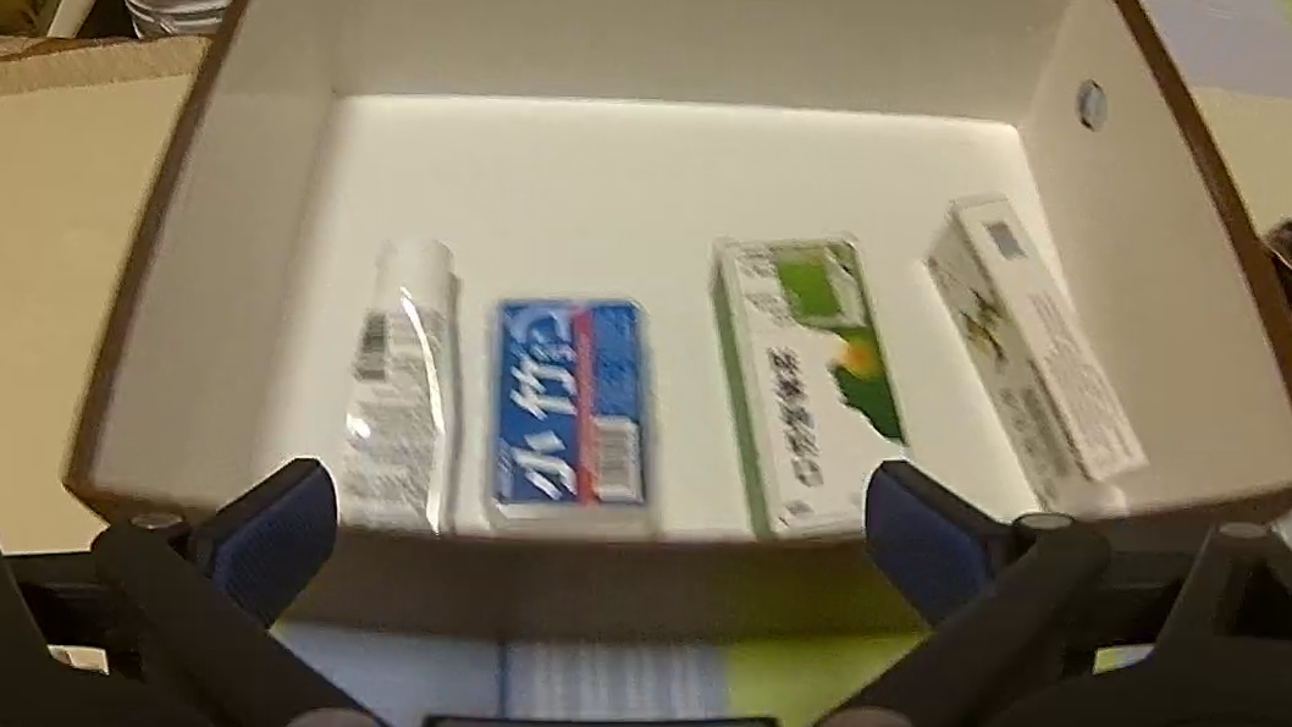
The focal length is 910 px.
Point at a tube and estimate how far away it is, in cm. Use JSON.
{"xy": [402, 387], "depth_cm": 31.0}
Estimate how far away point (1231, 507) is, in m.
0.19
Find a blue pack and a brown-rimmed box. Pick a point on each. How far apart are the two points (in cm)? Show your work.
Blue pack: at (573, 412), depth ≈ 29.3 cm
Brown-rimmed box: at (1132, 108), depth ≈ 31.5 cm
Difference across the image ≈ 24.5 cm
Depth difference = 31.5 - 29.3 = 2.2 cm
Distance = sqrt(difference across the image^2 + depth difference^2) = sqrt(24.5^2 + 2.2^2) = 24.6 cm
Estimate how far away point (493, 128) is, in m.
0.41
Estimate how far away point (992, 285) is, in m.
0.32
